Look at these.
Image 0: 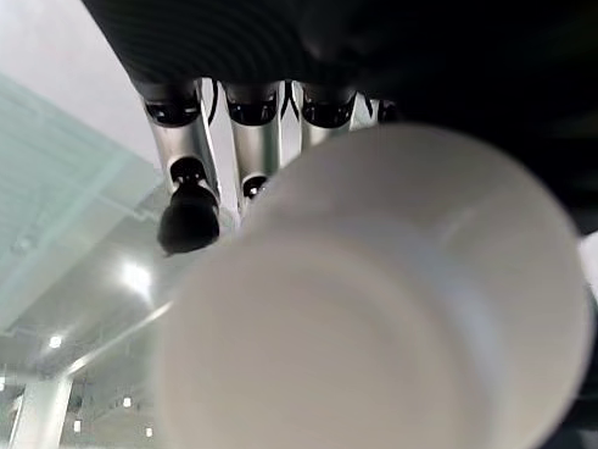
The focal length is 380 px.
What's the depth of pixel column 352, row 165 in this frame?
7.1 cm
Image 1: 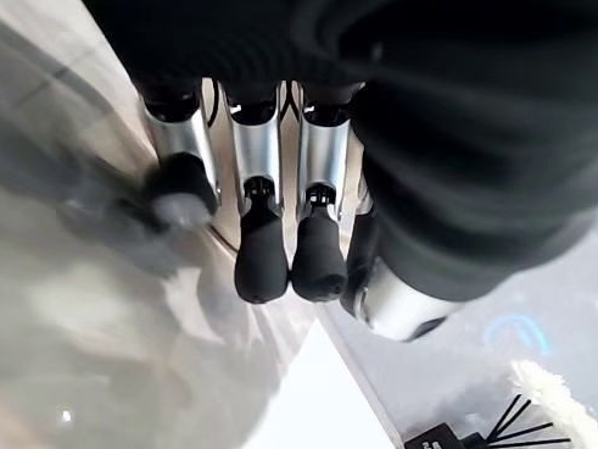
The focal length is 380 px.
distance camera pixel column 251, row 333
15.8 cm
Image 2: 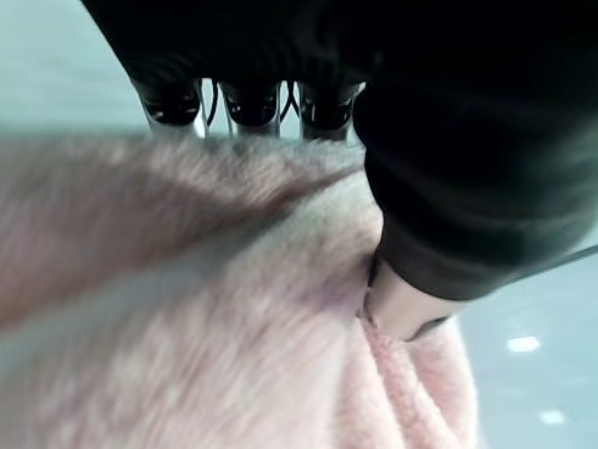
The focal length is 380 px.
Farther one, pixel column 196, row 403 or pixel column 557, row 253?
Pixel column 196, row 403
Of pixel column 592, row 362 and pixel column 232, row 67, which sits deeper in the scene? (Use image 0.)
Pixel column 592, row 362
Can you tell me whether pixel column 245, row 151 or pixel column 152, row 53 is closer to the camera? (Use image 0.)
Pixel column 152, row 53
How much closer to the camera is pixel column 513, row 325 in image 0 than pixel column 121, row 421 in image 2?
5.1 cm
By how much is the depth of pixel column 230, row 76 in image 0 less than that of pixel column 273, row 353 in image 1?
8.8 cm
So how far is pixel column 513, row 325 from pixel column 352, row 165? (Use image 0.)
4.0 cm
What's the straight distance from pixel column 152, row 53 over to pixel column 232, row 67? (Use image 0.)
1.5 cm
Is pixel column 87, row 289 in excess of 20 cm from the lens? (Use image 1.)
Nope
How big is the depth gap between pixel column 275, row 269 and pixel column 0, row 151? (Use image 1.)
3.2 cm
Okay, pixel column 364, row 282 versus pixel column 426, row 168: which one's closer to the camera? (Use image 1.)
Pixel column 426, row 168
